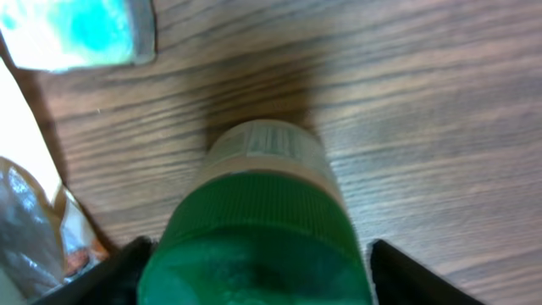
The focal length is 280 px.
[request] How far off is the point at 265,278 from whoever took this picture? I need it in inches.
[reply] Approximately 2.4 in
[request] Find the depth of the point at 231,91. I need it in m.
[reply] Approximately 0.136 m
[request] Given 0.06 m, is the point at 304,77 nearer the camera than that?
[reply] No
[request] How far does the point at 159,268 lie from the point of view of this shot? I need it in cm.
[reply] Approximately 6.4 cm
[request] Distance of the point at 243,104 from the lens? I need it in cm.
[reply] Approximately 13.8 cm
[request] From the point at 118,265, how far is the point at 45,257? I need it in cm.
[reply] Approximately 11.2 cm
